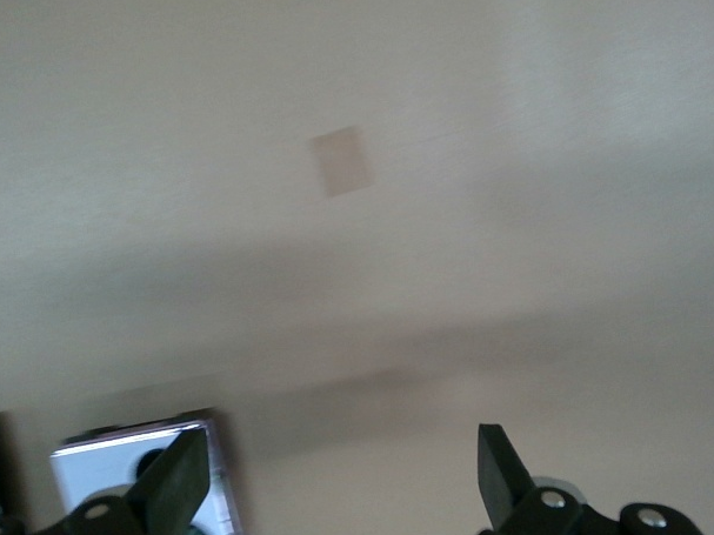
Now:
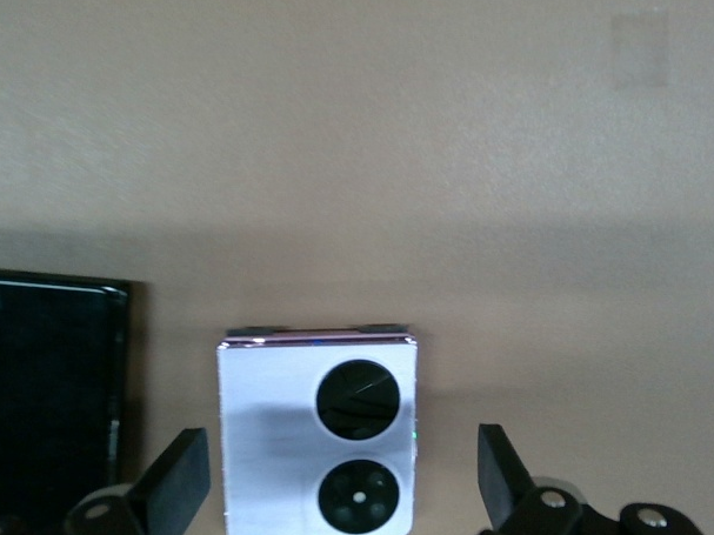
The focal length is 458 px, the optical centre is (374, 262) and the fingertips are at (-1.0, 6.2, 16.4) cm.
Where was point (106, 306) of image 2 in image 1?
out of view
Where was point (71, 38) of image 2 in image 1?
out of view
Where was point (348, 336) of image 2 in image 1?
[151, 431]
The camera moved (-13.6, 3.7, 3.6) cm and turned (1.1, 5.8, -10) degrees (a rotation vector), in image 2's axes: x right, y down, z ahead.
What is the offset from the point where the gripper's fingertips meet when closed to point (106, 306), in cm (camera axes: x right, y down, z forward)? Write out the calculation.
Same point in image 1: out of view, so can't triangulate
Estimated depth ≈ 16.3 cm
Right of the camera = (x − centre x) × depth / focal length = (106 − 374) × 16.3 / 458 = -9.5 cm
Down from the camera = (y − centre y) × depth / focal length = (306 − 262) × 16.3 / 458 = 1.6 cm
Offset = (right, down, depth) − fingertips = (-9.5, 1.6, 16.3) − (-1.0, 6.2, 16.4) = (-8.5, -4.6, -0.1) cm
Between the fingers? no
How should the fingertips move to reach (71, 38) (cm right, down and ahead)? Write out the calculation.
Same point in image 1: out of view, so can't triangulate
Estimated depth ≈ 15.9 cm
Right of the camera ≈ -10.7 cm
Down from the camera ≈ -7.9 cm
Offset = (right, down, depth) − fingertips = (-10.7, -7.9, 15.9) − (-1.0, 6.2, 16.4) = (-9.7, -14.1, -0.5) cm
Between the fingers? no
